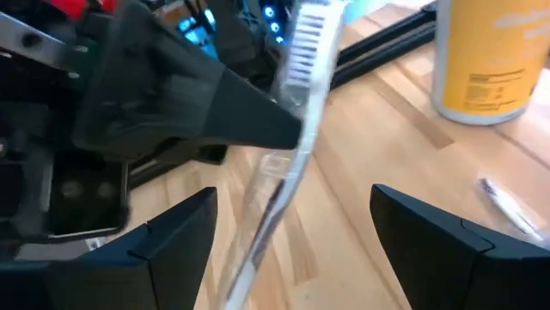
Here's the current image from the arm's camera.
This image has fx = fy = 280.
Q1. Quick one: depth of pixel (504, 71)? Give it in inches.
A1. 11.1 in

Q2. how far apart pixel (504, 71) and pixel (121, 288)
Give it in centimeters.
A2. 36.6 cm

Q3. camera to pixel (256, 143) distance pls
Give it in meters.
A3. 0.102 m

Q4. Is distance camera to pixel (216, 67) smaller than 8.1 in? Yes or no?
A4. Yes

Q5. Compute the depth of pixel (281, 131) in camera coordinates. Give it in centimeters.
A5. 10.1 cm

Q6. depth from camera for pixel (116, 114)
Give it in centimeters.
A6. 9.7 cm

